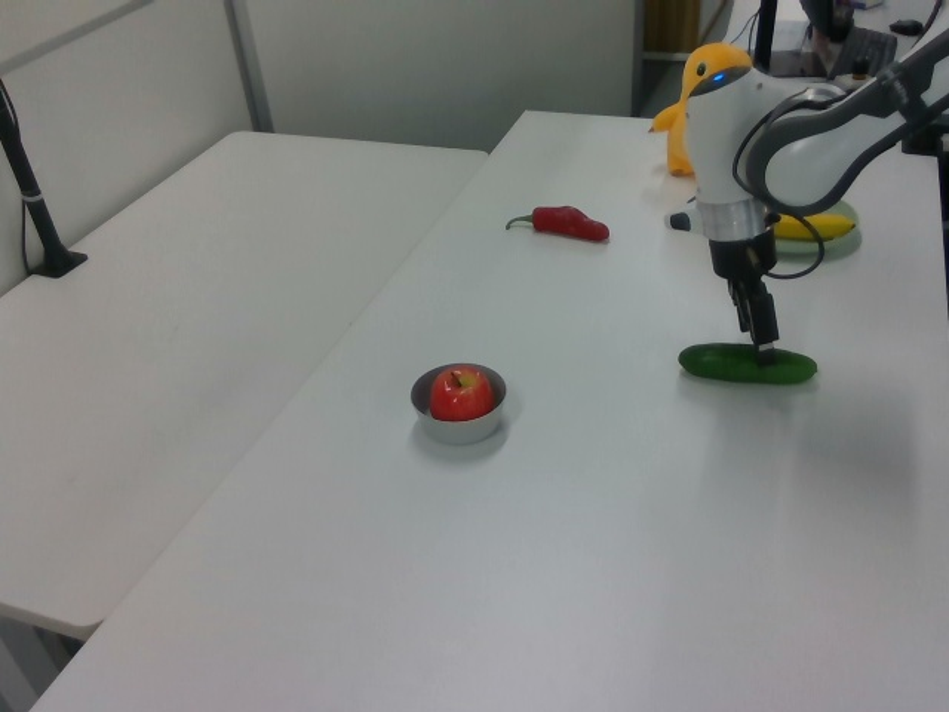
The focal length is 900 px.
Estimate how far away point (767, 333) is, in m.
1.077
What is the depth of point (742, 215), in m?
1.024
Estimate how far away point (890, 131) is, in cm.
85.4
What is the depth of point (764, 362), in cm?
110.4
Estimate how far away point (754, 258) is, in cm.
105.7
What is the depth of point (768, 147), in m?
0.900
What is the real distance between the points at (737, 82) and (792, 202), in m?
0.153
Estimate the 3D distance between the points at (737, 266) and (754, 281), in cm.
2.7
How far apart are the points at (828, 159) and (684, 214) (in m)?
0.228
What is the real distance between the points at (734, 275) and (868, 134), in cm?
25.1
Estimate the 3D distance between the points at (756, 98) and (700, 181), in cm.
11.1
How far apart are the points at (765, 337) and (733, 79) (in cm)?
30.0
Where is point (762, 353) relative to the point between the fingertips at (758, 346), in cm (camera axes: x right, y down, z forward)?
-1.3, 1.0, -5.8
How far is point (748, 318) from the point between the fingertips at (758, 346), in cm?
7.8
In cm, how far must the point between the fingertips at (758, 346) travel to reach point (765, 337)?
8.8
